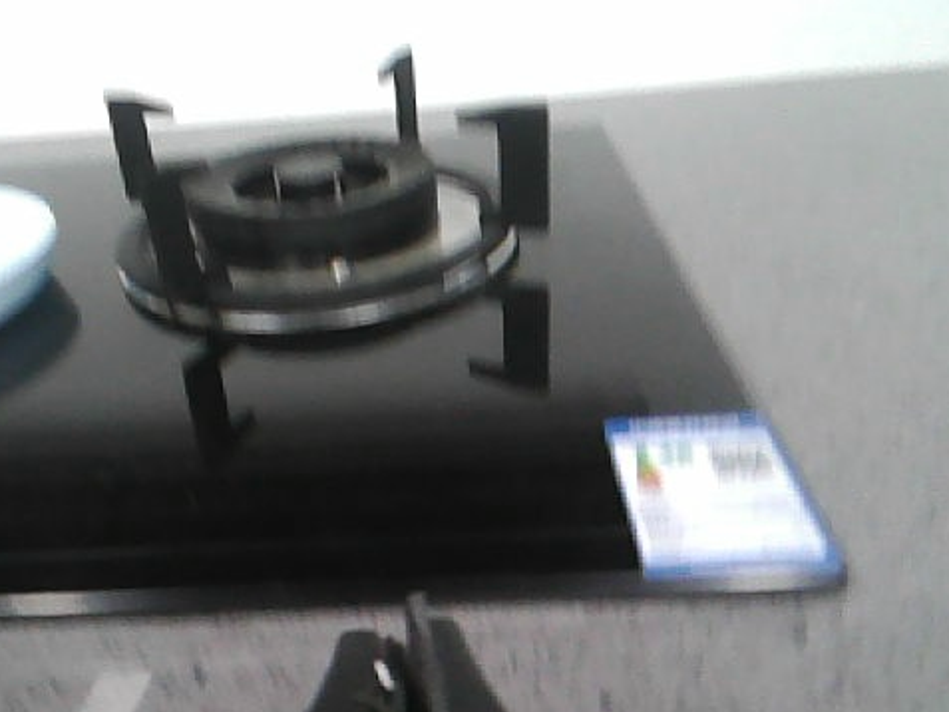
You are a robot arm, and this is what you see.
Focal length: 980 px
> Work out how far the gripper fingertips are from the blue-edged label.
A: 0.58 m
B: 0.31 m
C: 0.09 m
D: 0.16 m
D: 0.16 m
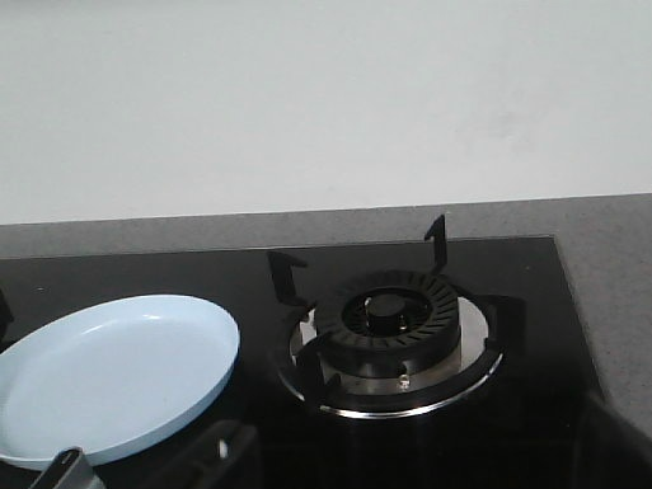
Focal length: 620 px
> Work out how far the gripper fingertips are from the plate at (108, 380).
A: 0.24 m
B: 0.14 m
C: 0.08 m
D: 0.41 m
D: 0.41 m
